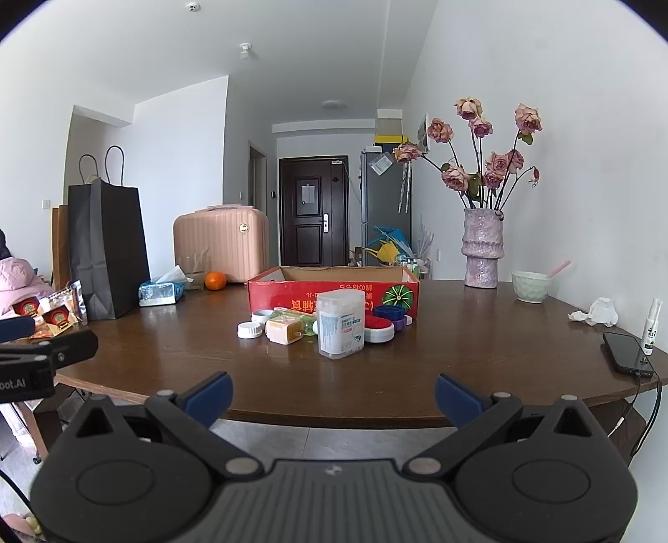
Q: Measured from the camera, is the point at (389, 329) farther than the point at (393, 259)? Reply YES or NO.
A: NO.
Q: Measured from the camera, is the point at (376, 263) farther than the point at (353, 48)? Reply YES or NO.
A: YES.
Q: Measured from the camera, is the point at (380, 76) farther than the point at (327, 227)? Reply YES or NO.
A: NO.
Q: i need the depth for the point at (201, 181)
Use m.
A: 2.83m.
